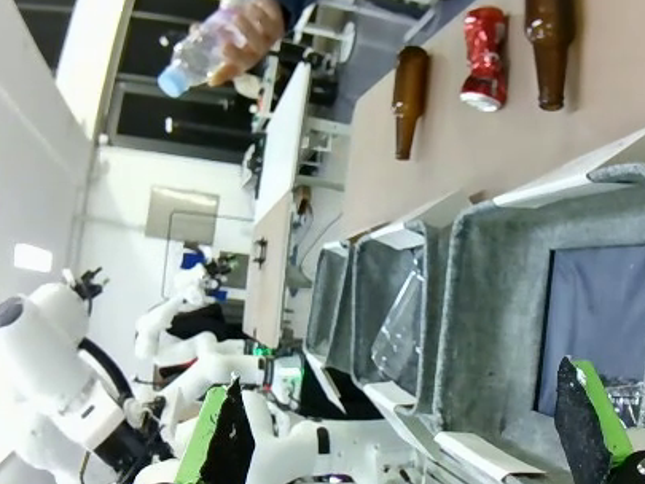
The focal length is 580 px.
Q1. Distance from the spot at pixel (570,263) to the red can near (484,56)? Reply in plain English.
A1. It's about 0.31 m.

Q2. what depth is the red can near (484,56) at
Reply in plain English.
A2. About 0.67 m from the camera.

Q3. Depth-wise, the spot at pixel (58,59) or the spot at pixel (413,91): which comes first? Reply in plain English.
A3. The spot at pixel (413,91) is closer.

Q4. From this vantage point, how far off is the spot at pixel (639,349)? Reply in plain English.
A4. That's 0.40 m.

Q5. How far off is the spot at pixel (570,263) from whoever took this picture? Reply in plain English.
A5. About 0.50 m from the camera.

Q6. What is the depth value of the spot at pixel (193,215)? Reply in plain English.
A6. Close to 5.25 m.

